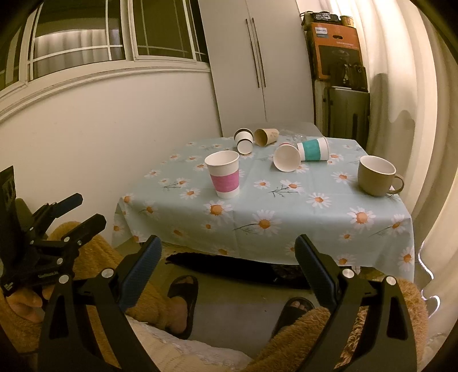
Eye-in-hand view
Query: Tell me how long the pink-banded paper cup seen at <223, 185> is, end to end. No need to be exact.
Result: Around 108 mm.
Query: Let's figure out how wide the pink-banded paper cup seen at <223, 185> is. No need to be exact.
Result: Around 60 mm.
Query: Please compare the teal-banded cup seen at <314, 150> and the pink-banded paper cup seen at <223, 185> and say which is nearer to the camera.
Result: The pink-banded paper cup.
